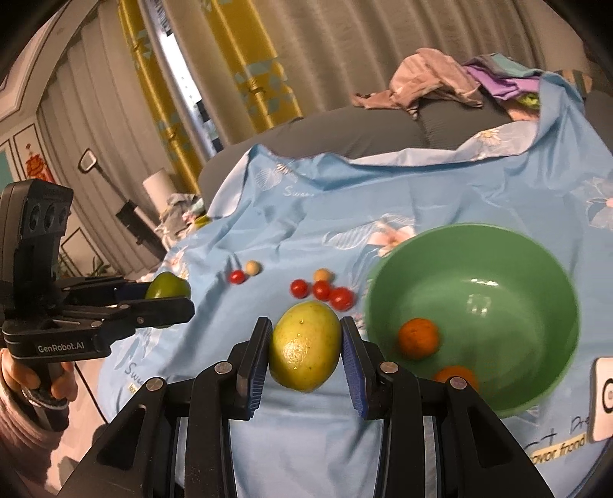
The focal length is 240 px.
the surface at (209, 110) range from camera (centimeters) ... 89.6
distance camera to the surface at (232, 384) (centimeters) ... 7.3
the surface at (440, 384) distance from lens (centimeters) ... 6.6
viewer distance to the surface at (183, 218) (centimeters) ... 82.8
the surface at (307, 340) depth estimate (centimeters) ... 9.7
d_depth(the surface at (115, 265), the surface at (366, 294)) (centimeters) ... 173.2
